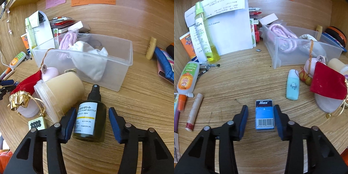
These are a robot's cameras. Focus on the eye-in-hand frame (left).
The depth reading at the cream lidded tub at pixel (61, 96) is 0.10 m.
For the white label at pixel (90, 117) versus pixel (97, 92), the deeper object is pixel (97, 92).
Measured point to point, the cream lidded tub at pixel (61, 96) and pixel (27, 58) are 0.39 m apart.
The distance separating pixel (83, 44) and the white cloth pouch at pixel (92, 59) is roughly 0.08 m.
